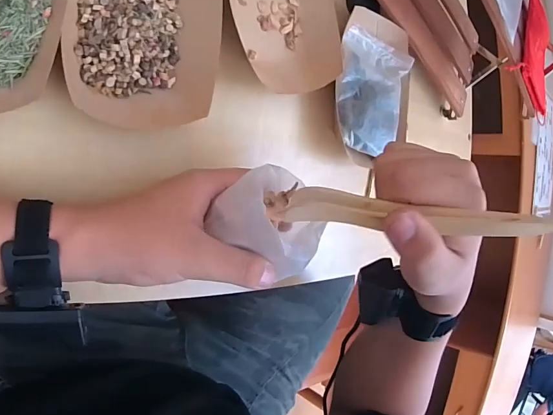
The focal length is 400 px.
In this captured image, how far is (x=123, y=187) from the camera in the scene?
28.1 cm

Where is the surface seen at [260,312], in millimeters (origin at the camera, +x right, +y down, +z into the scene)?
(-22, 161, 592)

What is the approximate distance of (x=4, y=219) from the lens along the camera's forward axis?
0.19m

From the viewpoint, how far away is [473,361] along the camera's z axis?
84.3 cm

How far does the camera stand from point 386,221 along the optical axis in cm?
21.0

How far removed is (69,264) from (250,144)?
0.19m

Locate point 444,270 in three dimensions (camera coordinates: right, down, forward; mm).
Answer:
(100, 40, 221)

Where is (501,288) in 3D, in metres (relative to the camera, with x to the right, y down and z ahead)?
(0.495, 0.194, 0.763)

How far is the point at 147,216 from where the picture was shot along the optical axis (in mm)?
231

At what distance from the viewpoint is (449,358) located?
2.937 feet

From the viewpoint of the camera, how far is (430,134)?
0.53 metres

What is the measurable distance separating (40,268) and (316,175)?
0.28 metres

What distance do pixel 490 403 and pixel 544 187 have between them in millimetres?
568

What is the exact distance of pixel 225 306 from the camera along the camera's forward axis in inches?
22.58

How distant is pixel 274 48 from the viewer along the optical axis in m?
0.35
